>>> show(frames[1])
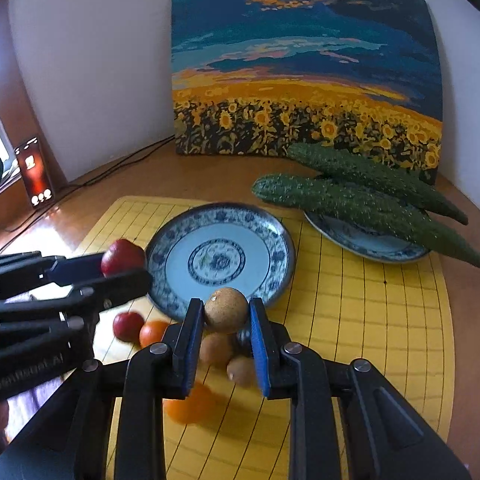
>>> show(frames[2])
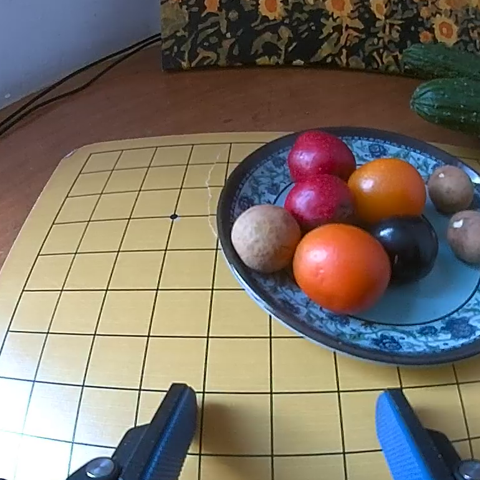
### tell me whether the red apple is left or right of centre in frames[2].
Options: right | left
right

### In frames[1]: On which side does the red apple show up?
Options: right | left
left

